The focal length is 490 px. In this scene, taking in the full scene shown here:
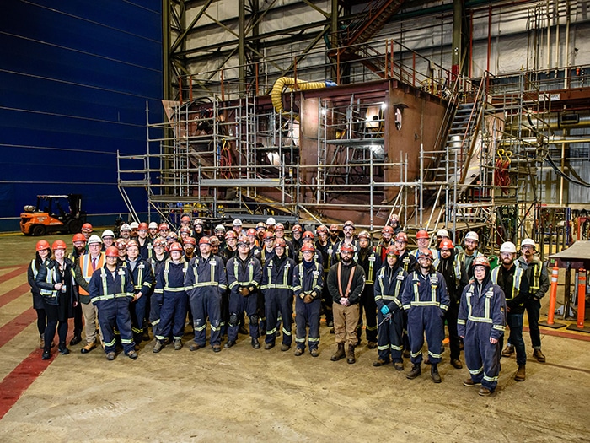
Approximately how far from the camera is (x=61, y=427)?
5.46 metres

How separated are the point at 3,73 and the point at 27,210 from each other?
22.3 ft

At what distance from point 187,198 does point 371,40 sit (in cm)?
1429

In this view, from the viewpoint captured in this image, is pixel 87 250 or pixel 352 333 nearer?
pixel 352 333

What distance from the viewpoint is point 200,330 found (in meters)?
8.00

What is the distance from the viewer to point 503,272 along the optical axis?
22.9ft

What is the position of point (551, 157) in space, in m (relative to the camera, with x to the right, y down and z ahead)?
(10.87, -2.71, 20.77)

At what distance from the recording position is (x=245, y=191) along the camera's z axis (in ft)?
50.9

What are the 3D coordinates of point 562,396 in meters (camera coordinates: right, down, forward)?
(3.37, 2.20, 6.17)

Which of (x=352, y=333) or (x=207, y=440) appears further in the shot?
(x=352, y=333)

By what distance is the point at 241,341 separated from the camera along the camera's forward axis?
27.8 feet

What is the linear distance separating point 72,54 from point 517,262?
1058 inches

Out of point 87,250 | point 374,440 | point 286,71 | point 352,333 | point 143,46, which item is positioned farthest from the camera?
point 143,46

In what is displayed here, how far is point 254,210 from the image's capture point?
15.6 meters

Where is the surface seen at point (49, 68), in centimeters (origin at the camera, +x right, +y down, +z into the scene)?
(-1299, -807, 2592)

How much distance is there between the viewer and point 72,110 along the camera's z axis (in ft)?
88.5

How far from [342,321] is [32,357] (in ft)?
16.2

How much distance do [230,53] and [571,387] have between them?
26.3 meters

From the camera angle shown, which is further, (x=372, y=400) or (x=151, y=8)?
(x=151, y=8)

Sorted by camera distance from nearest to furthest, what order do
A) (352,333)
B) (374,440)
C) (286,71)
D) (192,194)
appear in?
(374,440)
(352,333)
(192,194)
(286,71)

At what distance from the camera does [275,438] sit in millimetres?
5156

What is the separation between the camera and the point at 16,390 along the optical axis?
6.49 meters

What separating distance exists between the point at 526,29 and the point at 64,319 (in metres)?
20.5
